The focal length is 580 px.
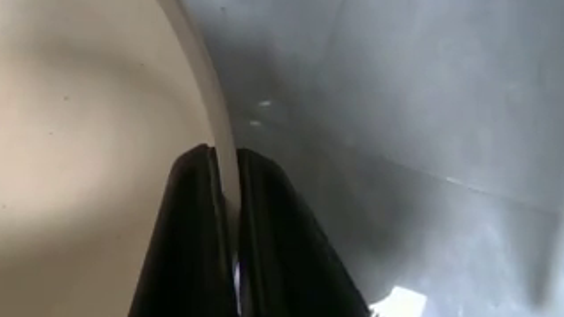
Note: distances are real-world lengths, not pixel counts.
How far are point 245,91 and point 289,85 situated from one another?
4.9cm

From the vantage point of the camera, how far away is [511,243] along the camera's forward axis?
0.671 metres

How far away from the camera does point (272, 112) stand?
26.03 inches

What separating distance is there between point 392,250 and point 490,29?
254 millimetres

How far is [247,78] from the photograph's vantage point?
65.6 cm

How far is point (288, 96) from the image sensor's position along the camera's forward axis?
2.156 ft

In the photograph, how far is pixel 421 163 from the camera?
0.661 metres

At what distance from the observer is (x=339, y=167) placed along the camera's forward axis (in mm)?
669

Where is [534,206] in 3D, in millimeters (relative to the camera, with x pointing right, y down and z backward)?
(263, 52, -662)

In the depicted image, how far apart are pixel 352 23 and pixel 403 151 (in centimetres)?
14.8

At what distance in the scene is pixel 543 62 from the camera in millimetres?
626

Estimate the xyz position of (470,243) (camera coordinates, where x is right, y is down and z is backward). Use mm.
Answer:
(203, 94, -674)

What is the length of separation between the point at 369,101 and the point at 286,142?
3.92 inches

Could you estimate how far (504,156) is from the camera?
2.139 ft

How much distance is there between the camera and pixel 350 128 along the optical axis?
2.160ft

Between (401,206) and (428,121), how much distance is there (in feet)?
0.320

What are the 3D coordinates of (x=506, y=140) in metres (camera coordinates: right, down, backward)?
(0.229, -0.018, -0.649)

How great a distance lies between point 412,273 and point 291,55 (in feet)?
0.927
